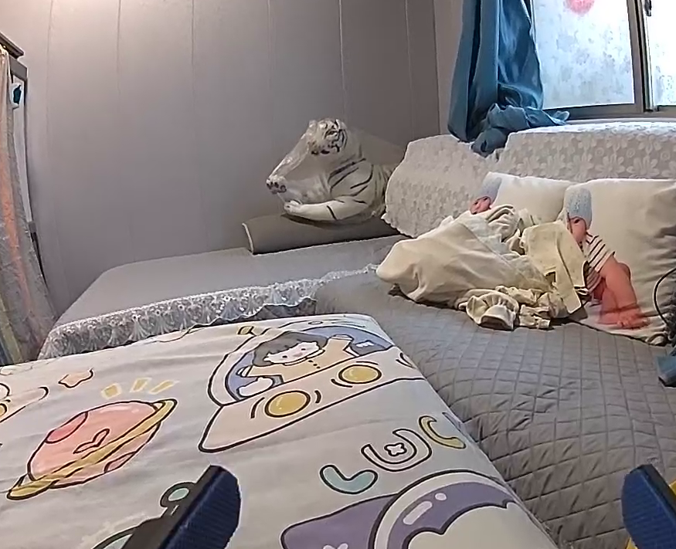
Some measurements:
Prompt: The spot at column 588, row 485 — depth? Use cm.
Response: Estimated at 47.8 cm.

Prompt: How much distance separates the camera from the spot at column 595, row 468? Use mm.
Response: 483 mm.

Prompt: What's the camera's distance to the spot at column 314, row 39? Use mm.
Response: Somewhere near 2352 mm.

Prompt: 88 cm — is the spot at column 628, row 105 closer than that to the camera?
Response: Nope

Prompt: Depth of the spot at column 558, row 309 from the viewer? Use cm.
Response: About 96.4 cm from the camera.

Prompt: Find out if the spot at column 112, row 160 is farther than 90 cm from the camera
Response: Yep

